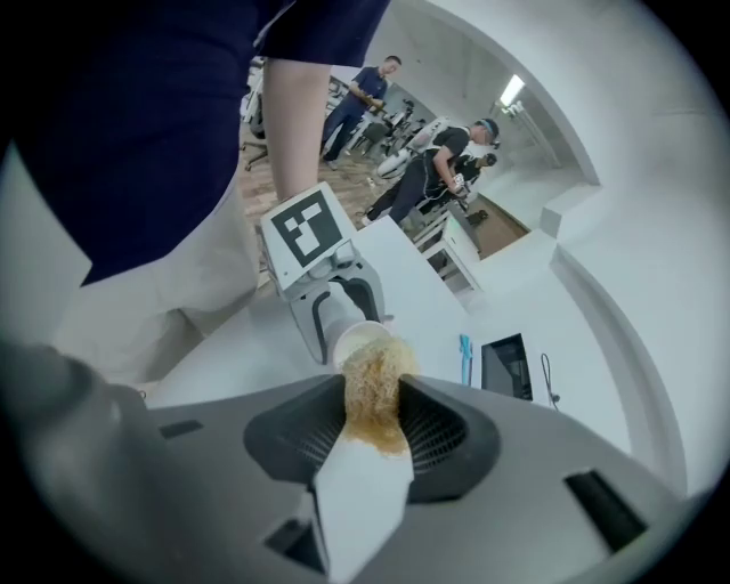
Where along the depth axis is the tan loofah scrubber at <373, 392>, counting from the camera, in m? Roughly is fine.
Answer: 0.10
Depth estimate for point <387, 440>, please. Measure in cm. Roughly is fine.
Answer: 9
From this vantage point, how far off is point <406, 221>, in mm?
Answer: 2506
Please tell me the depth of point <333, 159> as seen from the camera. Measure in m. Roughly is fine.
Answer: 2.10
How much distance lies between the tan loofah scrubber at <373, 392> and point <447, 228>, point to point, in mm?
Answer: 1506
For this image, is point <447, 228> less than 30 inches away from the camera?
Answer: no
